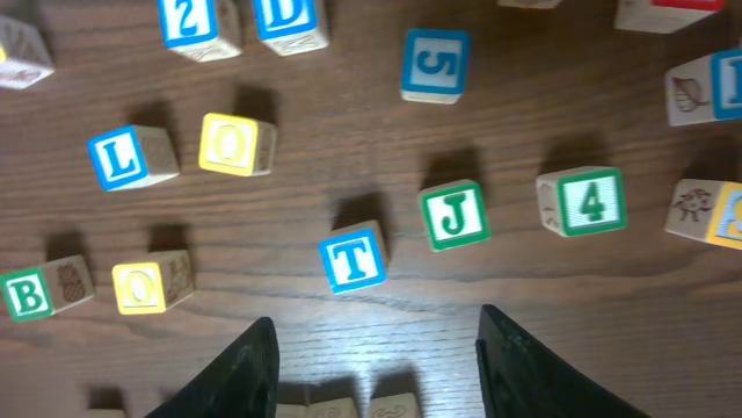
Using top-left origin pixel coordinates, which of the small wooden cube near (153,279) or the yellow cube near (238,138) has the maximum vertical coordinate?
Answer:
the small wooden cube
Viewing the camera frame correctly, on which side of the gripper is the small wooden cube near (153,279), right or left?
Answer:
left
Suppose the yellow cube near (238,138) was the goal and the gripper had been traveling to the right as the camera sees it. Has it stopped short or overshot?
Answer:
overshot
